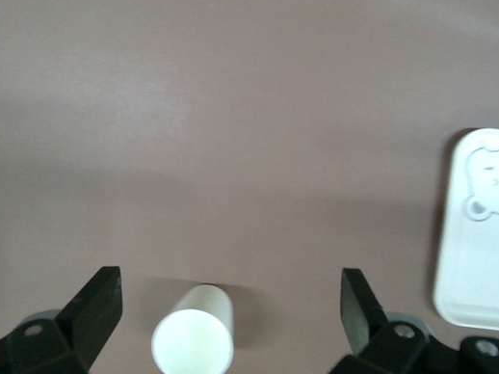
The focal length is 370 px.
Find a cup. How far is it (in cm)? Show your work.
Position in the image: (192, 342)
Opposite edges: (155, 329), (232, 329)
Span in pixels = 232 - 155 = 77 px
True span ≈ 7.5 cm
Depth = focal length * true span / span in pixels = 370 * 7.5 / 77 = 36.0 cm
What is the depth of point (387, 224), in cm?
42.3
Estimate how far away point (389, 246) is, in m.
0.425
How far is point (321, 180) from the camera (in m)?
0.425
